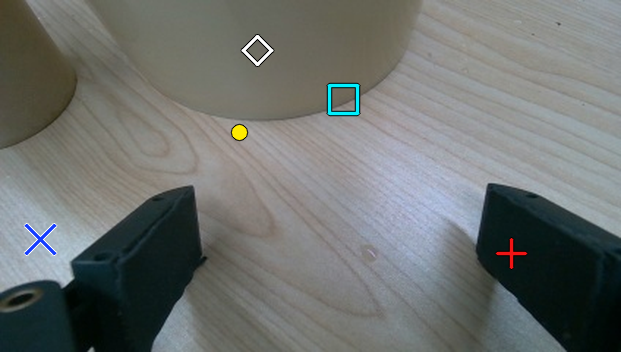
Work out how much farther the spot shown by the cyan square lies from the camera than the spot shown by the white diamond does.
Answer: 1.2 in
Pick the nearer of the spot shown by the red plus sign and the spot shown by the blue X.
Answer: the spot shown by the red plus sign
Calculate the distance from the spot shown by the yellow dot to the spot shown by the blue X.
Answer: 2.9 in
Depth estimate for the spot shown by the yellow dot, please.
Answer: 4.8 in
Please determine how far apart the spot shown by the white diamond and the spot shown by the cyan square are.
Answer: 1.7 in
